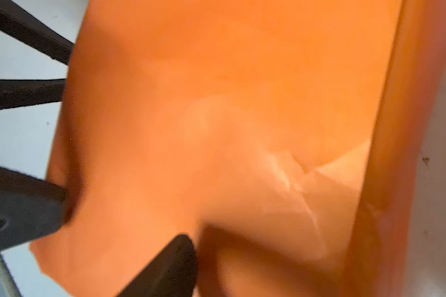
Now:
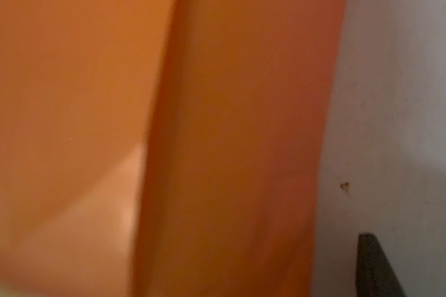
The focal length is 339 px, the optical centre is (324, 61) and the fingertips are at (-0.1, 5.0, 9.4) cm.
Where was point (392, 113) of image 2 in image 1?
out of view
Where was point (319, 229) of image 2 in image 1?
[414, 192]
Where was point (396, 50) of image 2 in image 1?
out of view
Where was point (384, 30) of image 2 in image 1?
out of view
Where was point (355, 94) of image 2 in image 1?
out of view
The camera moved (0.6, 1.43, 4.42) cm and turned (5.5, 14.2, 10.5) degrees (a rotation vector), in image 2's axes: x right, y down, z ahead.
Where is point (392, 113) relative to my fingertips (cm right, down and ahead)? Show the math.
In image 1: out of view, so can't triangulate
Depth by eye: about 10.7 cm
Right of the camera = (x - centre x) * depth / focal length = (392 - 324) * 10.7 / 339 = 2.1 cm
Down from the camera = (y - centre y) * depth / focal length = (113 - 61) * 10.7 / 339 = 1.6 cm
From the fingertips = (right, down, depth) - fingertips = (2.1, 1.6, 10.7) - (-0.1, 5.0, 9.4) = (2.2, -3.4, 1.3) cm
Between the fingers? no
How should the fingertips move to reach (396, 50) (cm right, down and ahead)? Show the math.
In image 1: out of view, so can't triangulate
Depth by eye: about 11.1 cm
Right of the camera = (x - centre x) * depth / focal length = (396 - 324) * 11.1 / 339 = 2.4 cm
Down from the camera = (y - centre y) * depth / focal length = (50 - 61) * 11.1 / 339 = -0.4 cm
From the fingertips = (right, down, depth) - fingertips = (2.4, -0.4, 11.1) - (-0.1, 5.0, 9.4) = (2.5, -5.4, 1.7) cm
Between the fingers? no
